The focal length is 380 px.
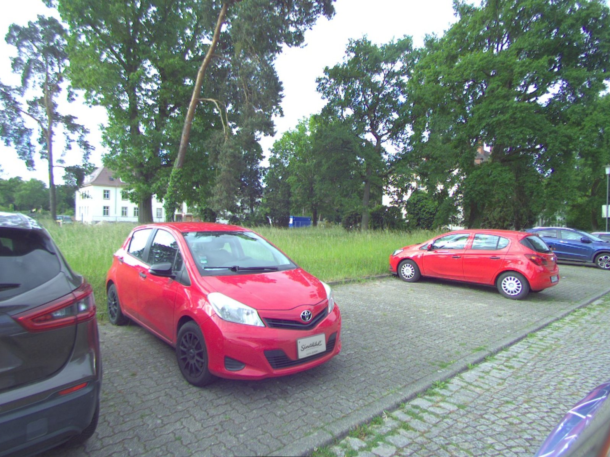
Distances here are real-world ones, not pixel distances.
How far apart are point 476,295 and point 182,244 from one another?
707cm

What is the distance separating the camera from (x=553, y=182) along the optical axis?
34.3m

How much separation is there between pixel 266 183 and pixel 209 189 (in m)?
29.4

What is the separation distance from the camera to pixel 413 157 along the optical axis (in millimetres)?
31506

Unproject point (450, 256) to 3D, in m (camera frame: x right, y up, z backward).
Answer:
(3.57, -0.67, -9.69)

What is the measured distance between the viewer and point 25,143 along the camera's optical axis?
1467 inches

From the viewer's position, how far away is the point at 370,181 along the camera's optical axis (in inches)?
1362

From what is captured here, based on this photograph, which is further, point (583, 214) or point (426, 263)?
point (583, 214)

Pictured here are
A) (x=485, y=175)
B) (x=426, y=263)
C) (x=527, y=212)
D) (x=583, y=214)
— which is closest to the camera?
(x=426, y=263)

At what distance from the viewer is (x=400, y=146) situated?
108 ft

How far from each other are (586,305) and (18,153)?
46.0 meters

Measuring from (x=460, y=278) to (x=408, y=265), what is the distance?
1350mm

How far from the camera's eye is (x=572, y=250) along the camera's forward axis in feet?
54.8

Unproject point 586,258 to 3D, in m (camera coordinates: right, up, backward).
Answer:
(11.45, -1.18, -16.40)

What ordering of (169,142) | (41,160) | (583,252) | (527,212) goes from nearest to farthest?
1. (583,252)
2. (169,142)
3. (41,160)
4. (527,212)

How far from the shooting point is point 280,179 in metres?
56.9

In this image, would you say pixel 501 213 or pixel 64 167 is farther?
pixel 501 213

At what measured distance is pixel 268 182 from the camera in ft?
183

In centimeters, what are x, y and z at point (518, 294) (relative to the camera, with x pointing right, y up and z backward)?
(463, -138, -863)

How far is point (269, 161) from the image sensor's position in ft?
185

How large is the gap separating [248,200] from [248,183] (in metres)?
4.47

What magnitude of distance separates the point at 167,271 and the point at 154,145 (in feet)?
90.4
